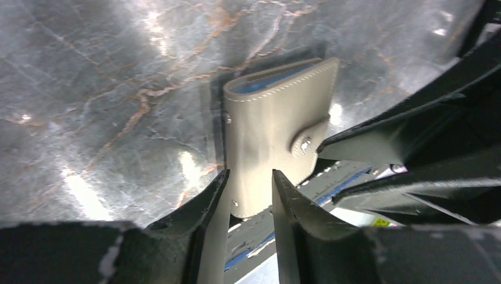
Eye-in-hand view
Question: What distance along the pointing axis separates the jaws from the card holder at pixel (277, 99)? In m, please. Roughly is fine.
Answer: 0.02 m

Question: In this picture, the card holder at pixel (277, 99) is left of the gripper or right?
Answer: Right

